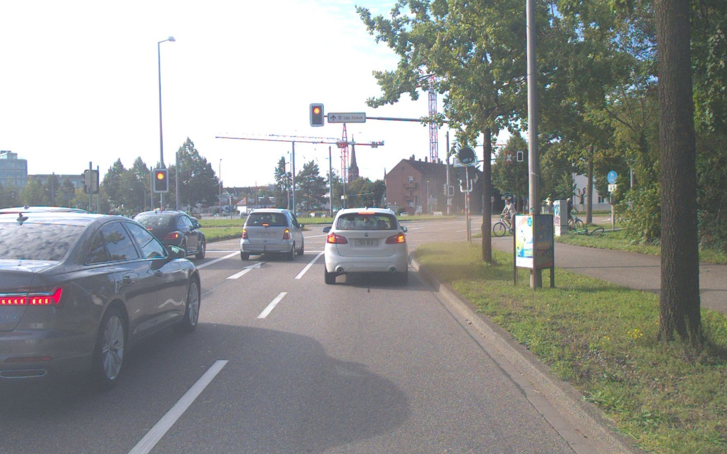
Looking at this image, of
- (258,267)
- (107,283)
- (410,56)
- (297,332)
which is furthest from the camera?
(258,267)

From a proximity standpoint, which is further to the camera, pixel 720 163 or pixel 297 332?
pixel 720 163

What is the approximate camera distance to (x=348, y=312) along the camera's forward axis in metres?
10.6

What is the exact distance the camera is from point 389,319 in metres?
9.83

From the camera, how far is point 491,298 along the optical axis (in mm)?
10554

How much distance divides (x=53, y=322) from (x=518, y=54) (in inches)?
491

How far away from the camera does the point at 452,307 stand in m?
11.1

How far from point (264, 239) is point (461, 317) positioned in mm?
12149

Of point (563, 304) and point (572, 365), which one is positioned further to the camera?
point (563, 304)

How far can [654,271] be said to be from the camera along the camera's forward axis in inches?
539

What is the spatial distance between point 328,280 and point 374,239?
1.31 meters

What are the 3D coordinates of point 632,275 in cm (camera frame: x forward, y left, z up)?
(1334, -519, -89)

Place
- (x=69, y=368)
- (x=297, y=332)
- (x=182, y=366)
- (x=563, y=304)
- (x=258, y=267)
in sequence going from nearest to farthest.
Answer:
(x=69, y=368), (x=182, y=366), (x=297, y=332), (x=563, y=304), (x=258, y=267)

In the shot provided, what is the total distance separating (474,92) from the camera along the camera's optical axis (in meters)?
13.2

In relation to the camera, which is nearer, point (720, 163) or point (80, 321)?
point (80, 321)

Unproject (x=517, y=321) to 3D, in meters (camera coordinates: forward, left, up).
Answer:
(8.56, -1.90, -1.11)

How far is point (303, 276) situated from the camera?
16.5m

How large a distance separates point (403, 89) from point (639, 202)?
7.33m

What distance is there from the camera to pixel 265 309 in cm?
1086

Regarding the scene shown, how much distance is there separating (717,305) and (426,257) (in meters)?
10.8

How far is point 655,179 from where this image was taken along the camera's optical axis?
19.0m

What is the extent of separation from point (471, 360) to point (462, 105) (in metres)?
8.88

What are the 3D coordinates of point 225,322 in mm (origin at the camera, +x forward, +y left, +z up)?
(9524, 1885, -1249)
